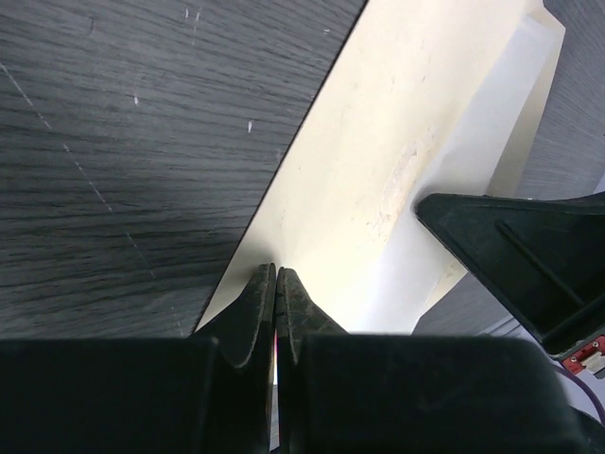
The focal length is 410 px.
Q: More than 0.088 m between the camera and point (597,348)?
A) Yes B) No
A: A
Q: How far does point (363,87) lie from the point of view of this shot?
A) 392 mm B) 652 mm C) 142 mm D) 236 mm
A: C
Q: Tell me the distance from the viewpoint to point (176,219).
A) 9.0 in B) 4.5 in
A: B
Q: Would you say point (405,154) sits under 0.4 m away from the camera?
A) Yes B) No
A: A
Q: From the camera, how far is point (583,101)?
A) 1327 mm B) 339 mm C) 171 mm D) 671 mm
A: B
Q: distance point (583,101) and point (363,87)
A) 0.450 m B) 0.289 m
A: B
